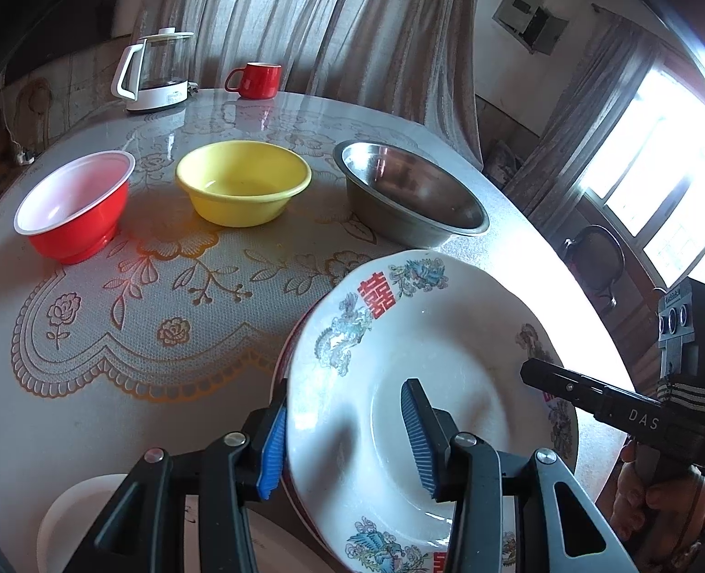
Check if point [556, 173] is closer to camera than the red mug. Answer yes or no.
no
